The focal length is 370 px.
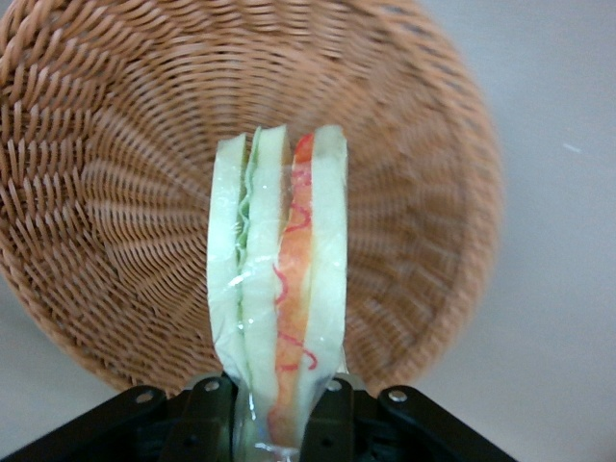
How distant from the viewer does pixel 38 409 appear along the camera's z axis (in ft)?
1.135

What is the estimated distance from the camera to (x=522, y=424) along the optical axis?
1.036ft

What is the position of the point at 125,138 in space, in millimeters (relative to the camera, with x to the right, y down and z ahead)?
(-116, -61, 232)

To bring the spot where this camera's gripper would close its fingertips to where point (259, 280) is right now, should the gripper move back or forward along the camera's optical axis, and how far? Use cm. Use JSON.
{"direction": "back", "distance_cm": 3.7}

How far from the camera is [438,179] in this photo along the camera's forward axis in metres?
0.212

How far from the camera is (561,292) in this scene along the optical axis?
0.876ft

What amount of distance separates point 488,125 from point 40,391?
414 mm

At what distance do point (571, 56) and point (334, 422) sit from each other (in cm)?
23.7

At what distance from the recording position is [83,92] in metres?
0.216

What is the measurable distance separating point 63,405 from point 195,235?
23.5 centimetres

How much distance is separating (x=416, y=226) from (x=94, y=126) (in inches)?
8.39

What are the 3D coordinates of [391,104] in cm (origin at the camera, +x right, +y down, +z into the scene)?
(4.5, -7.3, 20.8)

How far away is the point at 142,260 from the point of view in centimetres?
26.3

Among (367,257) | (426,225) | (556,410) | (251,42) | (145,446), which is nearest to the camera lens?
(145,446)

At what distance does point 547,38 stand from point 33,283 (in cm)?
34.2

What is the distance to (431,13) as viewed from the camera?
0.208m

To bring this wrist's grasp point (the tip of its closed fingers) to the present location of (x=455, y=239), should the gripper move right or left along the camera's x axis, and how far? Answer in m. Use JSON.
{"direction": "right", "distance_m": 0.095}

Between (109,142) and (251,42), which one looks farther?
(109,142)

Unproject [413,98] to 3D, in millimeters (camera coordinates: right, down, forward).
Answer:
(53, -71, 193)

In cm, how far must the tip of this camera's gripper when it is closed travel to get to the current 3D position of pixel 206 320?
13.5

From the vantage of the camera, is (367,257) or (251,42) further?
(367,257)

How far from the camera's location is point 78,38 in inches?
7.52

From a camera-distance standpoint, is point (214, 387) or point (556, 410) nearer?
point (214, 387)

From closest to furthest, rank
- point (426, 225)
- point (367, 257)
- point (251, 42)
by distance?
point (251, 42) < point (426, 225) < point (367, 257)

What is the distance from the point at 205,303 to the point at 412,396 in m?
0.197

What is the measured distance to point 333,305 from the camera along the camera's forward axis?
0.404 ft

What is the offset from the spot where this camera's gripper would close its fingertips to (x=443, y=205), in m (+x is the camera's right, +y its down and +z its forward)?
(0.089, -0.070, 0.052)
